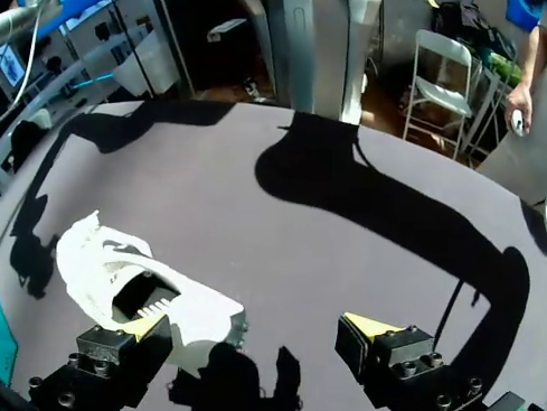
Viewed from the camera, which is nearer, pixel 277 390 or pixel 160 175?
pixel 277 390

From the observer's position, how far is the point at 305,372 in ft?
0.627

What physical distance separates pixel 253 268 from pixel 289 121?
265 millimetres

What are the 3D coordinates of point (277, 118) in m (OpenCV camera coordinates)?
(0.010, -0.157, 0.406)

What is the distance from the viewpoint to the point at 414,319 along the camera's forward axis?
8.24 inches

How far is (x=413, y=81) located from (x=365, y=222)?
1.471 metres

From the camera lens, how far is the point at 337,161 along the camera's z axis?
1.117 ft

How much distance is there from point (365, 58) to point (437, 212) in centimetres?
54.9

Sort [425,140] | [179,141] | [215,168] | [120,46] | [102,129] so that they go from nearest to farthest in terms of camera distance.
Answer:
[215,168]
[179,141]
[102,129]
[425,140]
[120,46]

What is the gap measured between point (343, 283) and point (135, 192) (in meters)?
0.333

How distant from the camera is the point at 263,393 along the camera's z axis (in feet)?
0.590

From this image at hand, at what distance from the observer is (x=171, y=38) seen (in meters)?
1.375

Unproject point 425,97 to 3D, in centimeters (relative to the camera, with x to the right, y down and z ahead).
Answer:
(92.1, -66.5, 110.7)

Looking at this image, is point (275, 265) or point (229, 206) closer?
point (275, 265)

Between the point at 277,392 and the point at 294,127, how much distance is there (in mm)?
380

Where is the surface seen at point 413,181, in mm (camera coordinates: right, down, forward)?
(212, -40, 314)

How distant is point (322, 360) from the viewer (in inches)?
7.77

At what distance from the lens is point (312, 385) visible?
182mm

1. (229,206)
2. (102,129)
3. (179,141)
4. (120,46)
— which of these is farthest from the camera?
(120,46)

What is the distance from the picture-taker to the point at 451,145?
4.644ft

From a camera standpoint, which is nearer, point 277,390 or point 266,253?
point 277,390

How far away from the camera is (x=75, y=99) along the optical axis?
2.744 metres

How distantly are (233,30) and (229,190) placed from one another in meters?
1.951
